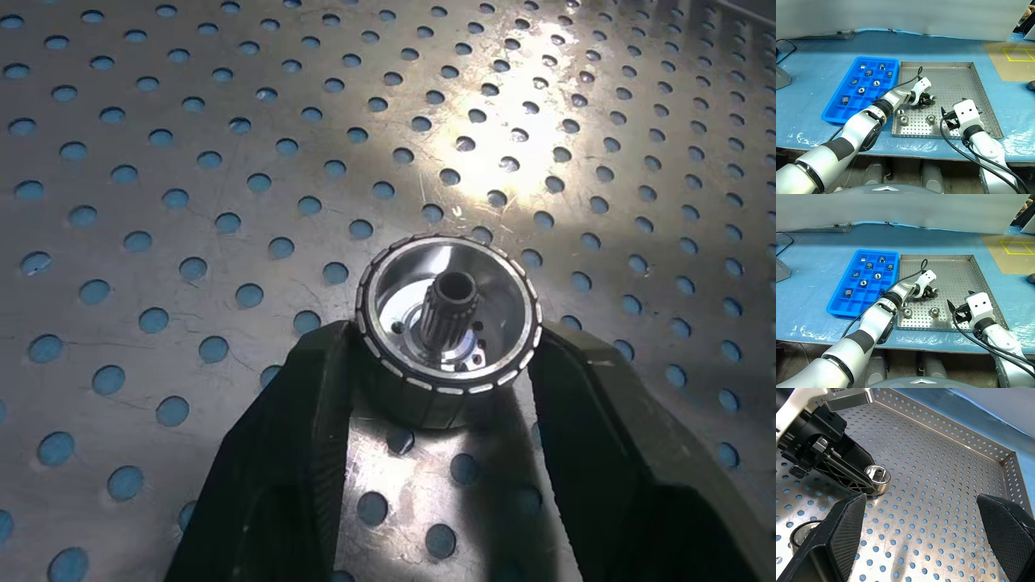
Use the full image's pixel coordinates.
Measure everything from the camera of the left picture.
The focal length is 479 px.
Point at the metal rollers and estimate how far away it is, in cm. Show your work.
Pixel: (452, 331)
Edge pixels: (437, 358), (457, 271)
Apparent size = sqrt((457 - 437)**2 + (358 - 271)**2) = 89 px
Physical size ~ 1.9 cm
Depth = focal length * physical size / apparent size = 479 * 1.9 / 89 = 10.2 cm
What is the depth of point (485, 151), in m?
0.150
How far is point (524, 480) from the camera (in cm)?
10.2
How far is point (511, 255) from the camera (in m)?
0.131
